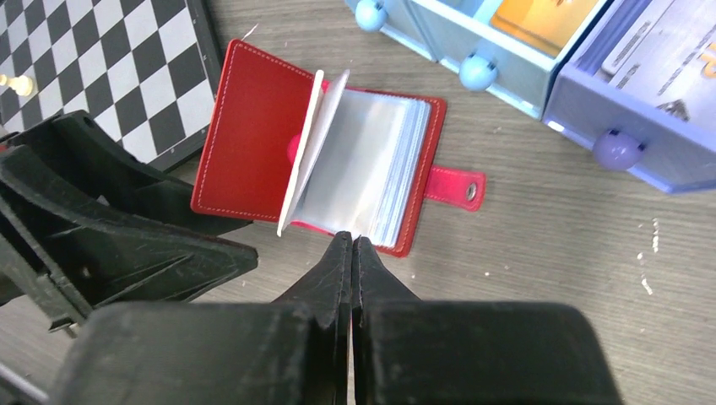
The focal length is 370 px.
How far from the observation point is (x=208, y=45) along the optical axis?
288 mm

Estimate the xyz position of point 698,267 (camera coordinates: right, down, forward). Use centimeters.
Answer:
(16.6, 3.1, 17.7)

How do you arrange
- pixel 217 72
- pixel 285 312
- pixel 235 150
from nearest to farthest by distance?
pixel 285 312
pixel 235 150
pixel 217 72

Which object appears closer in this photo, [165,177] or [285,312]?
[285,312]

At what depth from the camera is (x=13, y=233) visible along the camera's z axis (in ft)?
0.514

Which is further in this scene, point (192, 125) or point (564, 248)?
point (192, 125)

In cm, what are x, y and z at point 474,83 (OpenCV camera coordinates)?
(5.8, -6.1, 18.6)

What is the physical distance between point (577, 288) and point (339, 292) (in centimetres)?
16.7

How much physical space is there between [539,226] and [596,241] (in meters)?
0.029

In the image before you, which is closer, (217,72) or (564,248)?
(564,248)

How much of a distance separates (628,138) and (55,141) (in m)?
0.283

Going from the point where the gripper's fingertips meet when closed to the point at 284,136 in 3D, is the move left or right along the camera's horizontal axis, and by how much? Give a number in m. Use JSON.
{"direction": "left", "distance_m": 0.046}

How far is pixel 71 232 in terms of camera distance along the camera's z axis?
16.4 centimetres

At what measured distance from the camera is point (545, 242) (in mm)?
204

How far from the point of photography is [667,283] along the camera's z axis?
182mm

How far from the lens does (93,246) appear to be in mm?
172

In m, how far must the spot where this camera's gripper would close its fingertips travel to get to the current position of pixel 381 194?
0.091

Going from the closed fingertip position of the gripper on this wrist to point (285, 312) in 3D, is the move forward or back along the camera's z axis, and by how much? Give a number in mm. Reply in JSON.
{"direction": "back", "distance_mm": 115}

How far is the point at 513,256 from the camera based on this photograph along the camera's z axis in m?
0.210

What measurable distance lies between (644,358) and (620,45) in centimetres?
15.9

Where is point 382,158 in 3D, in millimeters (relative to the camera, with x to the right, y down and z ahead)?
(14, -29, 236)

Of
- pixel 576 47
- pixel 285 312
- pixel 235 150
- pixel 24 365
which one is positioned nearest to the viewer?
pixel 285 312

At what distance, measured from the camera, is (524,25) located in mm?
207

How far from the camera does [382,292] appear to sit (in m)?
0.087

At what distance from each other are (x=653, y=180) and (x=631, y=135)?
51 mm

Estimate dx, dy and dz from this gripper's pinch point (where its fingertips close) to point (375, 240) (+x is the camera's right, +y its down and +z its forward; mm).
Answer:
(13, 7, 86)
